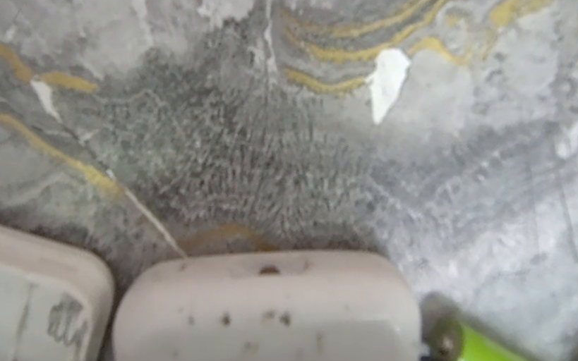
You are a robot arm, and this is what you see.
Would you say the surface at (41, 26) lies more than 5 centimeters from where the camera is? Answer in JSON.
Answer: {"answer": true}
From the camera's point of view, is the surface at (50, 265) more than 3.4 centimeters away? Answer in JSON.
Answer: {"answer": true}
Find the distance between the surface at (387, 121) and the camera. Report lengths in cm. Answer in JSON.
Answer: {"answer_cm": 9.0}
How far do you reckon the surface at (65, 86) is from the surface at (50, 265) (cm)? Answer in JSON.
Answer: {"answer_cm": 3.0}
